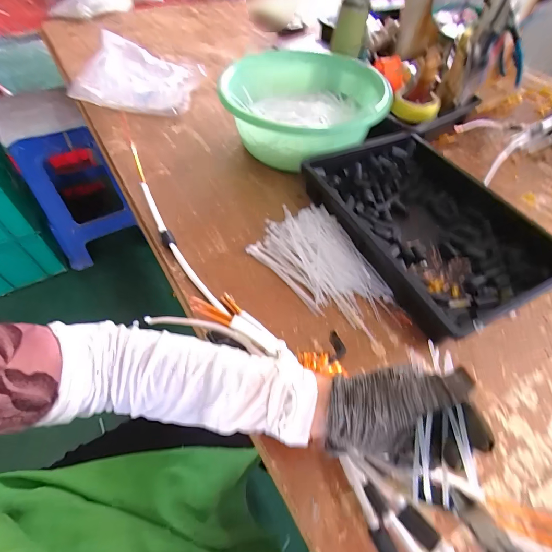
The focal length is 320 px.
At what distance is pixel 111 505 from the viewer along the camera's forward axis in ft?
1.176

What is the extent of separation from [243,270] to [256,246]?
1.99 inches

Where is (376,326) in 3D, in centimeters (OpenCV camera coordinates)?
(13.4, 6.8, 42.6)

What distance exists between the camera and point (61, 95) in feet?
3.374

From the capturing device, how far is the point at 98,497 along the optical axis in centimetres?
36.3

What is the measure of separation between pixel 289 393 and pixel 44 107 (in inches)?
48.29

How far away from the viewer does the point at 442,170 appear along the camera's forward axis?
1.840 ft

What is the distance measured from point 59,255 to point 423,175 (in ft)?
4.641

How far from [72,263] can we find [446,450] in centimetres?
150.1

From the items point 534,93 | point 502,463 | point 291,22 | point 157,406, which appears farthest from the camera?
point 291,22

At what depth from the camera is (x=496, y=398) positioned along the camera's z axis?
0.373 meters

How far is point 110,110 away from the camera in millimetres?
705

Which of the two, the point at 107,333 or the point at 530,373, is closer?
the point at 107,333

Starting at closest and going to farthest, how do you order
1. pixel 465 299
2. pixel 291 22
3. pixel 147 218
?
pixel 465 299
pixel 147 218
pixel 291 22

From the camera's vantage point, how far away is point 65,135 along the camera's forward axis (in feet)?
3.331

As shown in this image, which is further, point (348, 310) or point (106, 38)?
point (106, 38)

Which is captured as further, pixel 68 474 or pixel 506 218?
pixel 506 218

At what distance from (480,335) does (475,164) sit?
0.446 meters

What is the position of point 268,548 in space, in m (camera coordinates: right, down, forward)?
(-0.013, 0.452, 0.532)

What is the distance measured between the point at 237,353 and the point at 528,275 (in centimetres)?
43.1

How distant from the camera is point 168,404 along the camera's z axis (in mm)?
288

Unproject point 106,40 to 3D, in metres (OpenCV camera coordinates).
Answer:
(-0.365, -0.507, 0.690)

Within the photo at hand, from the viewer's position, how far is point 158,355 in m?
0.293
